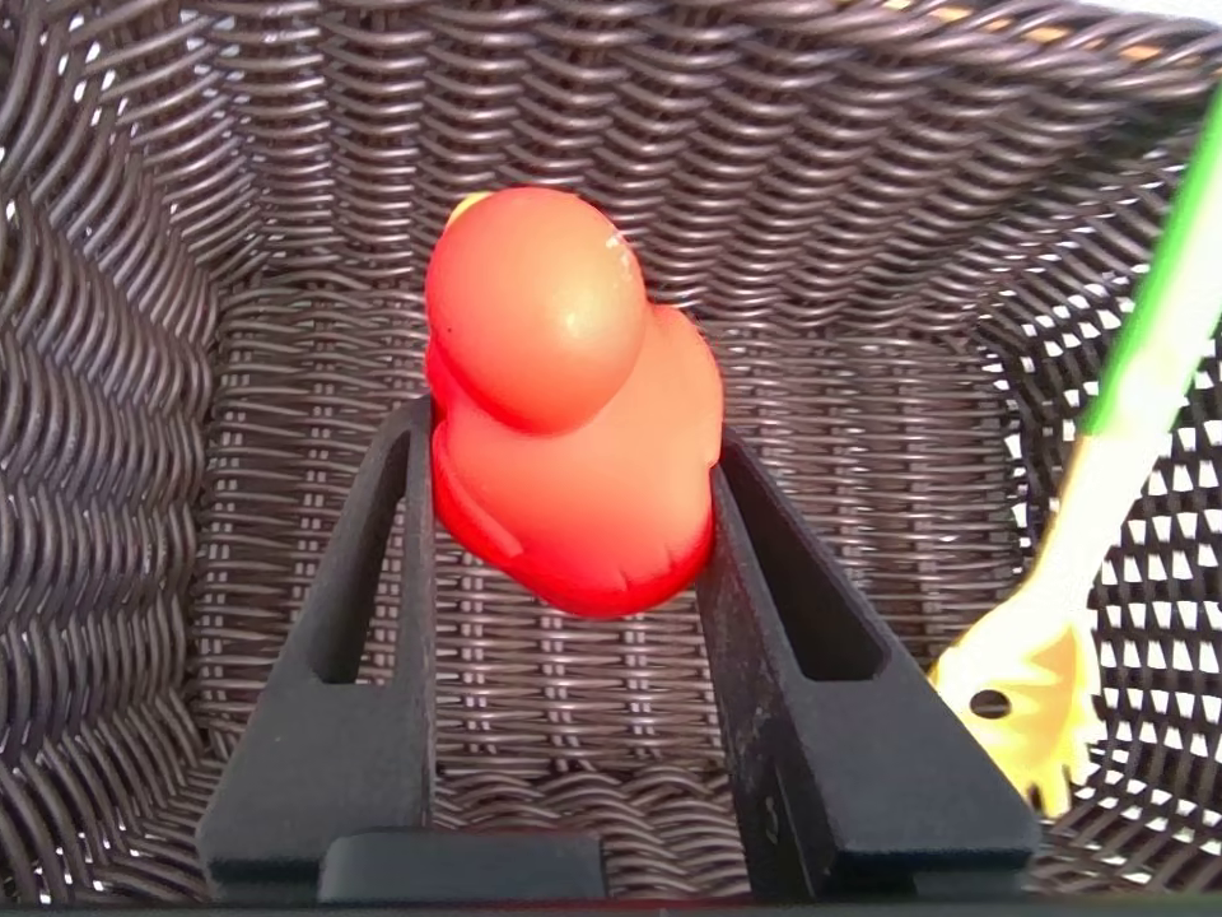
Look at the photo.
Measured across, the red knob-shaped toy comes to 1.5 inches.
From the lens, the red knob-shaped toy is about 3.7 inches away.
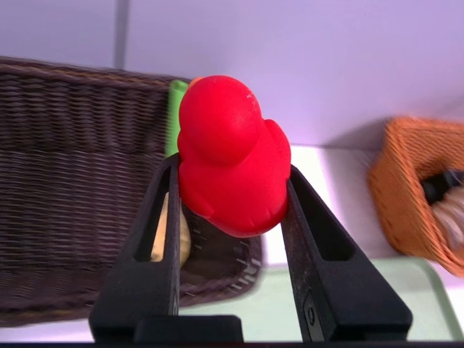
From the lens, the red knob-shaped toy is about 3.8 inches away.
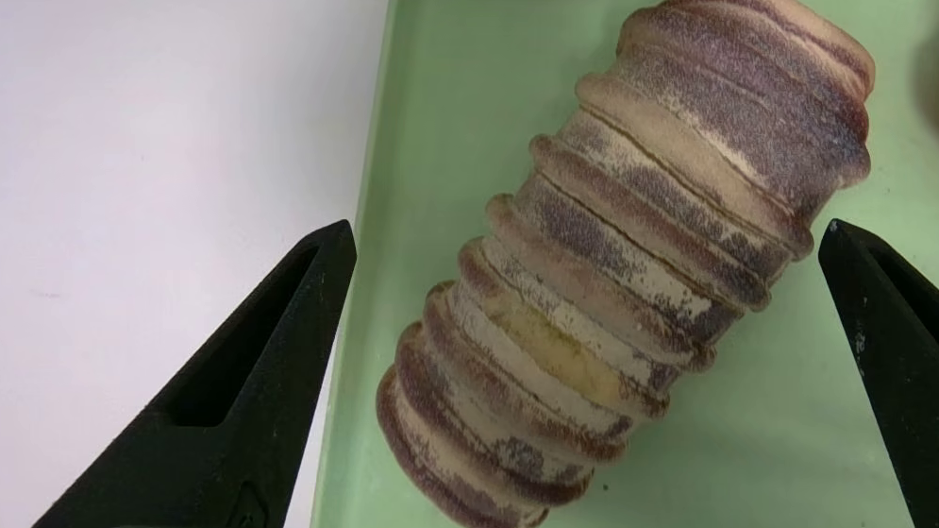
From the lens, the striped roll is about 5.4 inches away.
